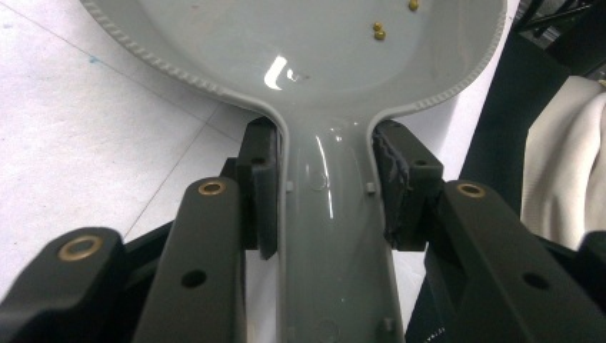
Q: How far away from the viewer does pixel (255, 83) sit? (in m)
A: Maybe 0.119 metres.
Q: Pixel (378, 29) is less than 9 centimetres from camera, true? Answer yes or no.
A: no
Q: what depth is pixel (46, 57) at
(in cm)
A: 11.5 centimetres from the camera.
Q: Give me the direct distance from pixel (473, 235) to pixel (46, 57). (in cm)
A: It's about 15.2 centimetres.
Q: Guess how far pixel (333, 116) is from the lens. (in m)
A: About 0.105 metres from the camera.
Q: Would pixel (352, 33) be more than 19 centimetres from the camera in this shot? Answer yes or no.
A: no
